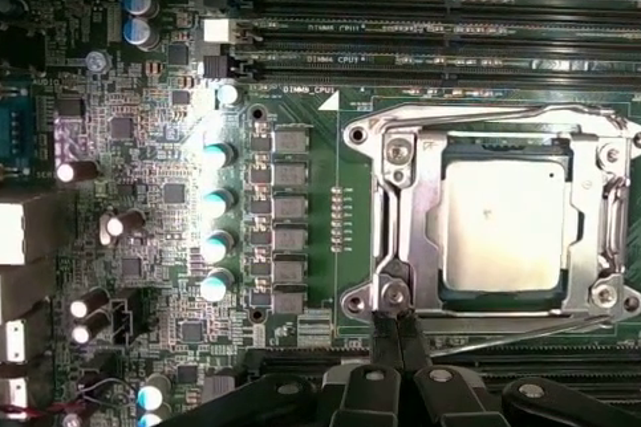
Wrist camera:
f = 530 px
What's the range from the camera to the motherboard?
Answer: 168 millimeters
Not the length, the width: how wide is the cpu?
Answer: 41 millimeters
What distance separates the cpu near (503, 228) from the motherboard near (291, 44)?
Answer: 91 millimeters
